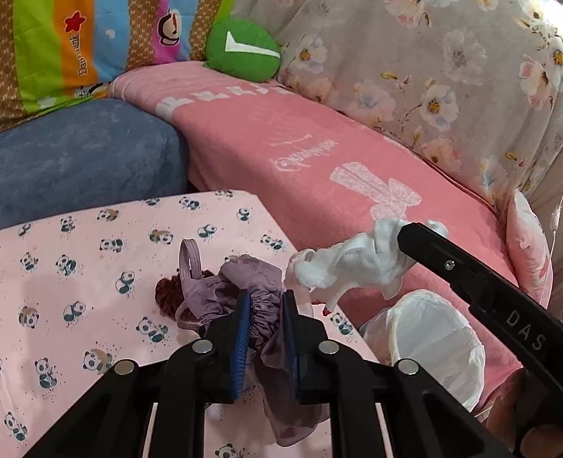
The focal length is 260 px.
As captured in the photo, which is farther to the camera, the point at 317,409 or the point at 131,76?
the point at 131,76

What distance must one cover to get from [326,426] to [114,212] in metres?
0.41

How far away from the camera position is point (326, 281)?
0.477ft

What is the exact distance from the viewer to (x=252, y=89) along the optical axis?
0.85 m

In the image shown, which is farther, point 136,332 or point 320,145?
point 320,145

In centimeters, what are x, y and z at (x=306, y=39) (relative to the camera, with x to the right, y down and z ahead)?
(11.6, -79.3, 87.3)

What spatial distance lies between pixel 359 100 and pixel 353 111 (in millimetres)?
62

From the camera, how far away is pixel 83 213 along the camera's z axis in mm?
315

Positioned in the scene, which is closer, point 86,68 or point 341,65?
point 86,68

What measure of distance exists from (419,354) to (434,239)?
49.3 centimetres

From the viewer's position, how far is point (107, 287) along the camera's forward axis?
0.26 metres

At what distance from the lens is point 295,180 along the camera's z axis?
49.0 cm

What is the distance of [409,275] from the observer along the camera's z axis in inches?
16.94

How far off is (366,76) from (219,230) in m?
0.87

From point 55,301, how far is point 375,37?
1.15 metres

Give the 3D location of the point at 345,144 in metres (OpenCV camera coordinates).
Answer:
(0.187, -0.246, 0.713)

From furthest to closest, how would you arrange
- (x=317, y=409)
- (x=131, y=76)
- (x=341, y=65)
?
(x=341, y=65)
(x=131, y=76)
(x=317, y=409)

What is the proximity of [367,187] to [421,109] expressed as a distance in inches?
21.68

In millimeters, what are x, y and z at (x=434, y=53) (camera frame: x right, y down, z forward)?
(559, -624, 647)

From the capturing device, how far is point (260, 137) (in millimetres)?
560

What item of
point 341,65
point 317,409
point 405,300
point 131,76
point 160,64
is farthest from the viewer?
point 341,65

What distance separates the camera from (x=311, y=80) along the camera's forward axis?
98.8cm

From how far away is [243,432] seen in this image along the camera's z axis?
0.649 ft
